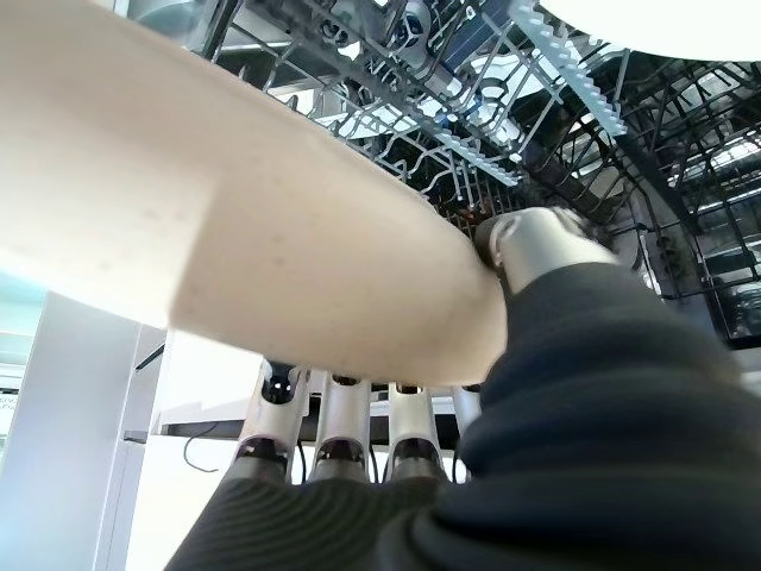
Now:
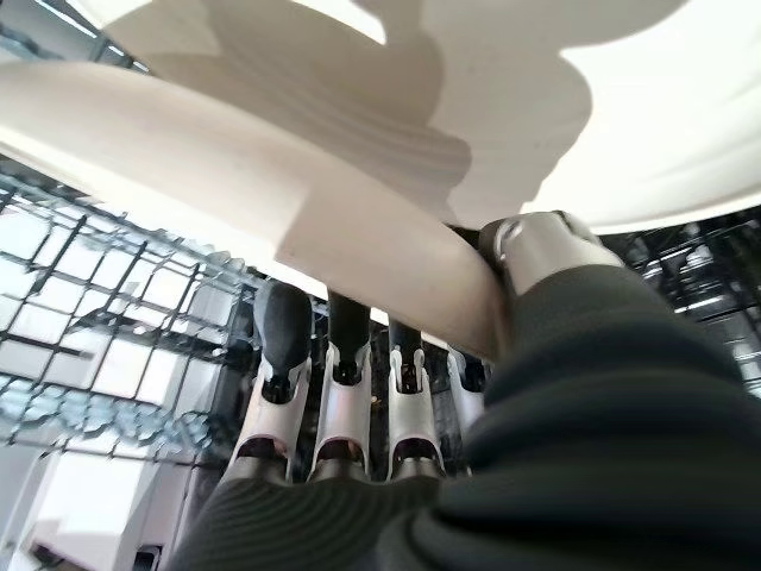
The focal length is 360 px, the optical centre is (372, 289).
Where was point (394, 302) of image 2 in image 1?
moved
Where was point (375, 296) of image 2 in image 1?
moved
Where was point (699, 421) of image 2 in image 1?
on the gripper
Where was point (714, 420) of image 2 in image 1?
on the gripper
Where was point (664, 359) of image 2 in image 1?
on the gripper
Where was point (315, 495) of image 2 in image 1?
on the gripper
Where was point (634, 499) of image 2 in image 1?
on the gripper
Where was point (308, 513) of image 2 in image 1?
on the gripper
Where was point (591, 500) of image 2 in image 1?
on the gripper
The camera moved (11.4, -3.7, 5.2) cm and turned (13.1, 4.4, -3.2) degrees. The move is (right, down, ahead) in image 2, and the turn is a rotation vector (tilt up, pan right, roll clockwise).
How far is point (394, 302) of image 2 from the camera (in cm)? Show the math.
In image 1: it moved, so can't triangulate
Depth ~ 7.5 cm
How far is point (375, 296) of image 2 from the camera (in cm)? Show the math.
In image 1: it moved, so can't triangulate
Depth ~ 7.3 cm
